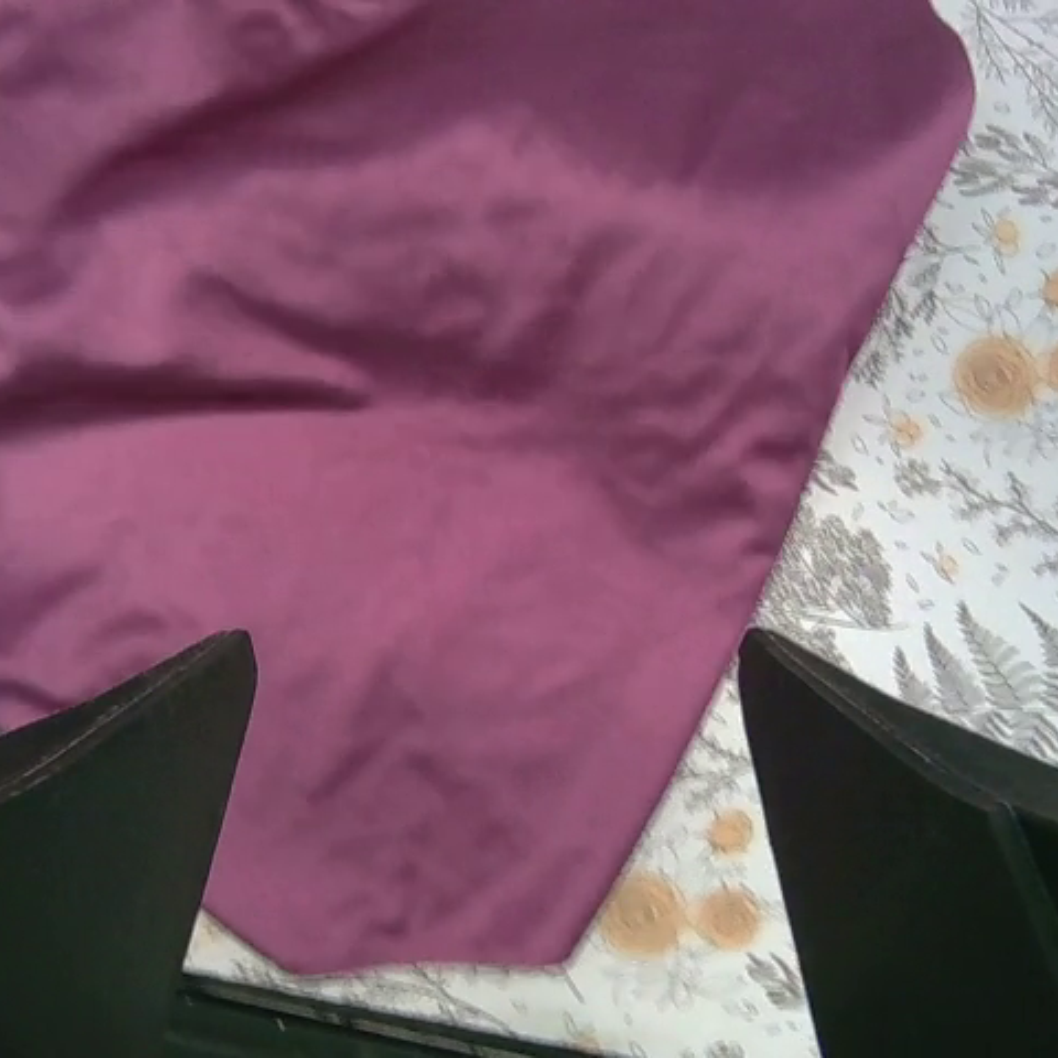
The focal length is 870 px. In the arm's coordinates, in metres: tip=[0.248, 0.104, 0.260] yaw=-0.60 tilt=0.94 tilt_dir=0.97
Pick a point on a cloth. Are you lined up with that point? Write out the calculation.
Cloth: at (404, 340)
Spot straight below the gripper: (495, 617)
Gap right in the picture ~ -0.043 m
Gap up in the picture ~ 0.129 m
Picture right, in the arm's axes = (cos(yaw), sin(yaw)) = (cos(-0.60), sin(-0.60)) = (0.825, -0.565)
Picture up, in the arm's axes = (-sin(yaw), cos(yaw)) = (0.565, 0.825)
Move = gap right * picture right + gap up * picture up = -0.043 * (0.825, -0.565) + 0.129 * (0.565, 0.825) = (0.037, 0.131) m
Goal = tip + move = (0.248, 0.104) + (0.037, 0.131) = (0.285, 0.235) m
Distance to move = sqrt(0.037**2 + 0.131**2) = 0.136 m
Lined up (within 0.02 m)? 0.136 >= 0.02, so no
